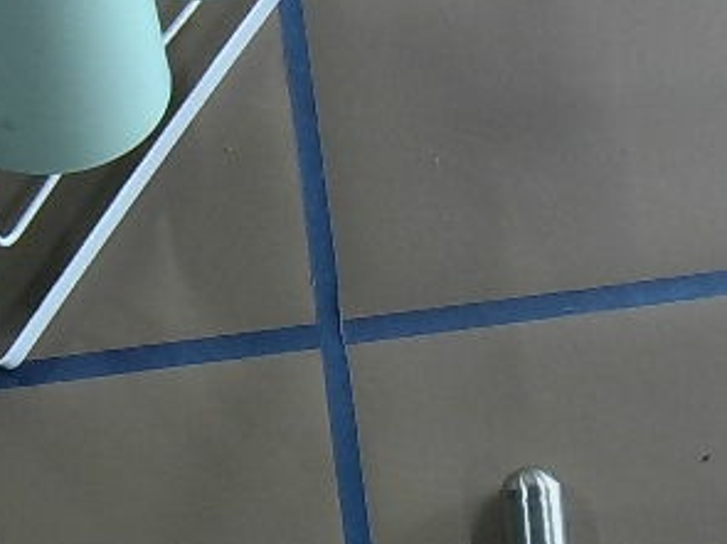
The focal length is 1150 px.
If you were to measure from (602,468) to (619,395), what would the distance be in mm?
29

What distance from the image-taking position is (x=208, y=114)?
18.23 inches

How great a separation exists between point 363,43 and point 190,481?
18.5cm

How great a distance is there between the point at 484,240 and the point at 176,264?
11.9cm

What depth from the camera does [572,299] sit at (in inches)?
17.36

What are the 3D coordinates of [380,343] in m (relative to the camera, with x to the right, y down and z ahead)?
(0.007, 0.027, 0.440)

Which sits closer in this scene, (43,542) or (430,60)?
(43,542)

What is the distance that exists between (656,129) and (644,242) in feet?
0.151

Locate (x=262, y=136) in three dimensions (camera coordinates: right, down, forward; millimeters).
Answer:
(-39, -52, 460)

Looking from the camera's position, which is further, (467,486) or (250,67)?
(250,67)

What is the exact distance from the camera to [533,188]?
0.451 metres

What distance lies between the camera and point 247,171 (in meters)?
0.457

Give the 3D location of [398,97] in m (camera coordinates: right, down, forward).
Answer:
(0.014, -0.068, 0.461)

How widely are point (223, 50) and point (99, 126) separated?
4.71 inches

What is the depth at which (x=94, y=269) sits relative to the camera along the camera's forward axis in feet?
1.482

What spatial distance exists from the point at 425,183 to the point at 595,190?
0.067 m

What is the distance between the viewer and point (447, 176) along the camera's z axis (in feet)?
1.488

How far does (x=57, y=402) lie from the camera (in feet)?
1.447

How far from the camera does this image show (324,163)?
17.98 inches

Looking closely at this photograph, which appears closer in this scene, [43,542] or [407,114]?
[43,542]

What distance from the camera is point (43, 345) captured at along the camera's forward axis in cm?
44.6
